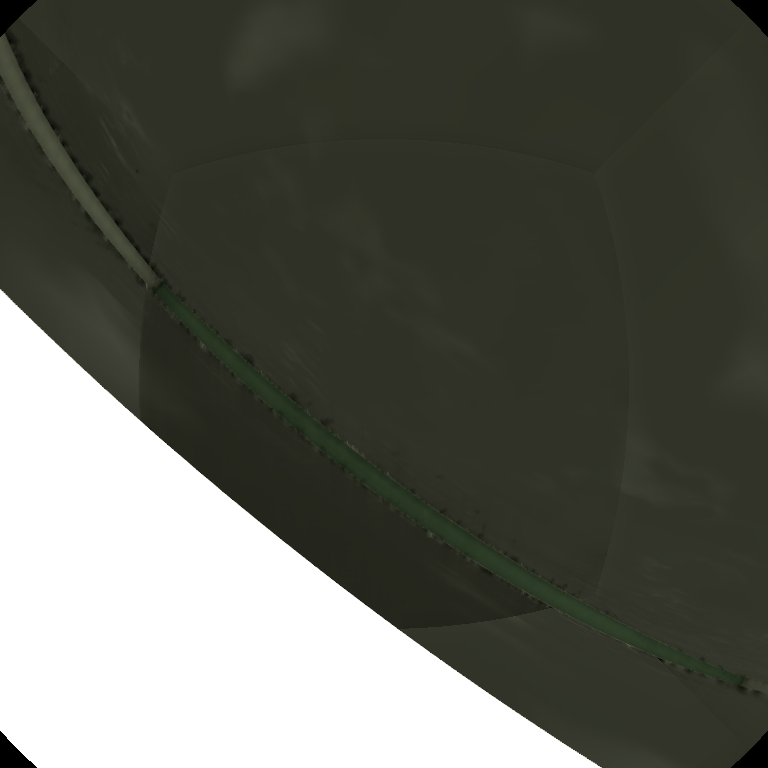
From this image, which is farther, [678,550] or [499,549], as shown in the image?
[499,549]

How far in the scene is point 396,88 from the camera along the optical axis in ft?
0.15

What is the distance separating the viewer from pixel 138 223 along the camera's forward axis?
1.386 ft

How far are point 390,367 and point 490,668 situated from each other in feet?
0.59

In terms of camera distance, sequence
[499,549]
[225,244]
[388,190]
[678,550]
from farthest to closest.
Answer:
[499,549] → [225,244] → [678,550] → [388,190]

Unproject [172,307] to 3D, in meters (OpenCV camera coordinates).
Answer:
(-1.007, -0.364, 1.218)

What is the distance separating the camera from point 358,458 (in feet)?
3.23

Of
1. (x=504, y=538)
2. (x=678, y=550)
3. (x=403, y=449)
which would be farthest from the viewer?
(x=504, y=538)

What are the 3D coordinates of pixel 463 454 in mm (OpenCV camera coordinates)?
(63, 56, 239)

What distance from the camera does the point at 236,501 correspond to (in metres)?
0.02

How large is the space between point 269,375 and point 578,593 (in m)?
1.10

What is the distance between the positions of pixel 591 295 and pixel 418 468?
41.0 cm

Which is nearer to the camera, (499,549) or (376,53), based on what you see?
(376,53)

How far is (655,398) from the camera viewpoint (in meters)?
0.07

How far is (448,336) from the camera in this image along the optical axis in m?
0.12

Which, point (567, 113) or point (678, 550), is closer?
point (567, 113)

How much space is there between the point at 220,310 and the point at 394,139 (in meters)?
0.55

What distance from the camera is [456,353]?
0.13 meters

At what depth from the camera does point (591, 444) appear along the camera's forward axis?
10.8 centimetres

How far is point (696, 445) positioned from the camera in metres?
0.06

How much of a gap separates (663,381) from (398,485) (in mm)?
947

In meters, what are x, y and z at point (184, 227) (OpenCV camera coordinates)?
(-0.198, -0.155, 0.238)

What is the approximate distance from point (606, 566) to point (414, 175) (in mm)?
378
